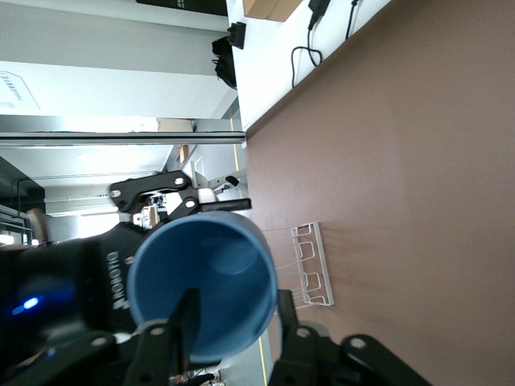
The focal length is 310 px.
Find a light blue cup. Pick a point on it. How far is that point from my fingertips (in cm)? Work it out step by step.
Where the fingertips would meet: pixel (239, 307), depth ≈ 16.4 cm
Light blue cup: pixel (215, 252), depth ≈ 21.4 cm
Ahead = object depth − fingertip depth = 21.4 − 16.4 = 5.0 cm
Right of the fingertips ≈ -2.0 cm
Down from the fingertips ≈ -2.0 cm
Straight-line distance = √(ahead² + right² + down²) = √(5.0² + (-2.0)² + (-2.0)²) = 5.7 cm
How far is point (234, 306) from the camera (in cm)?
19.2
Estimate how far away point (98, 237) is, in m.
0.186
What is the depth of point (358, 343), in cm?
10.6
